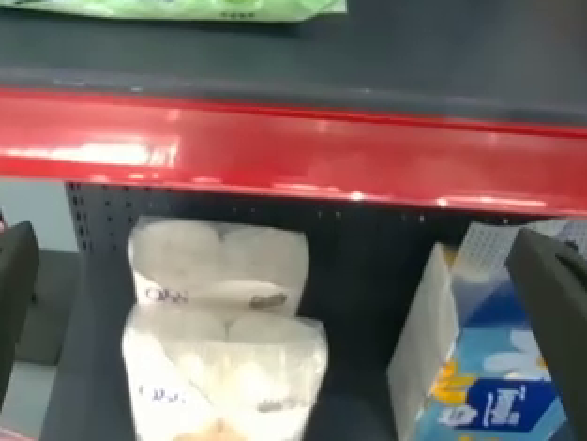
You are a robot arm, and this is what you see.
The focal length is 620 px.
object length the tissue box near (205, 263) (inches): 7
